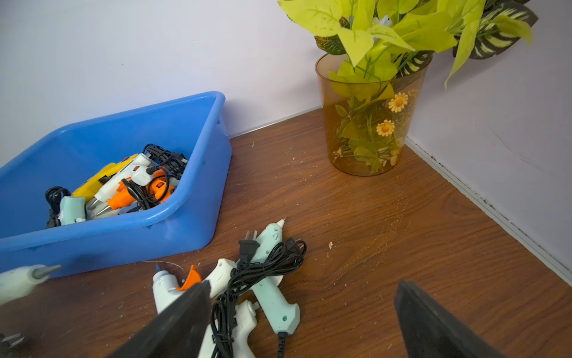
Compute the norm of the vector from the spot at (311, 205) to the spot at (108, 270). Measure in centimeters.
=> About 36.5 cm apart.
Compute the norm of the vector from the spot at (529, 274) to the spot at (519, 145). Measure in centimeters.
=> About 16.1 cm apart.
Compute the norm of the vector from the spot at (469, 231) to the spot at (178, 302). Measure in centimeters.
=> About 35.6 cm apart.
